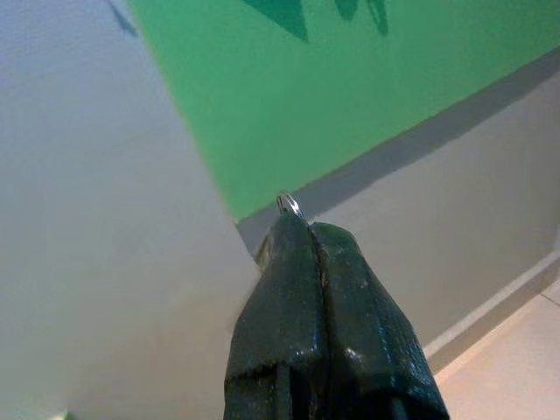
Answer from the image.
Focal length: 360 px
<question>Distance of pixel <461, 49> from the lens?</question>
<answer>Approximately 38.6 centimeters.</answer>
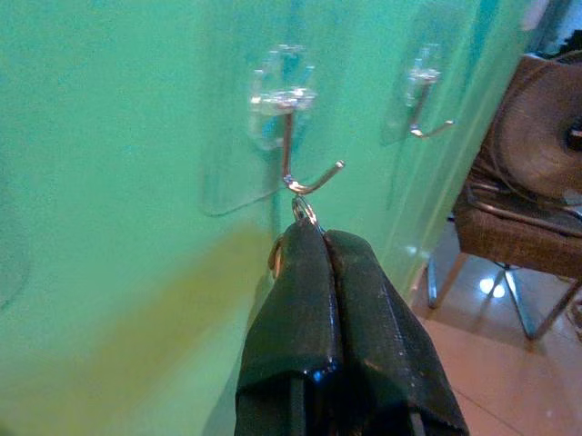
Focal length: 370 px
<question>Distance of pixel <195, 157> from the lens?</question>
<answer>Approximately 8.3 centimeters.</answer>
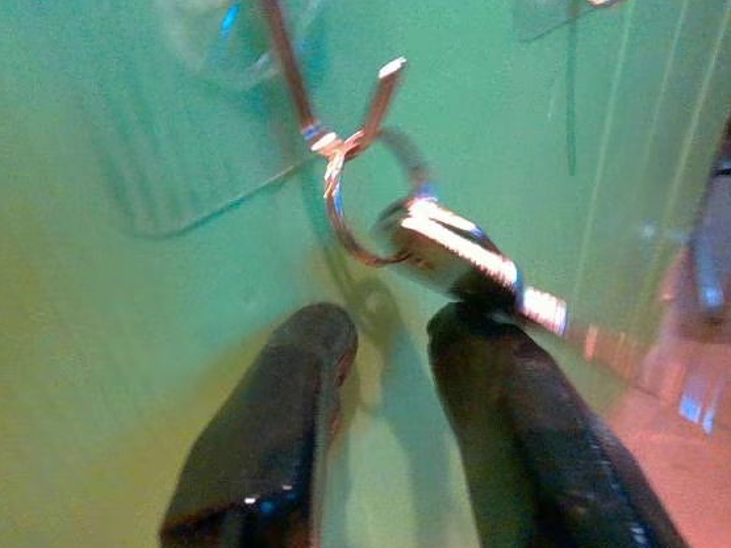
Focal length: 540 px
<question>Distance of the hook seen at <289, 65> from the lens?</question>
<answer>Approximately 8.6 centimeters.</answer>
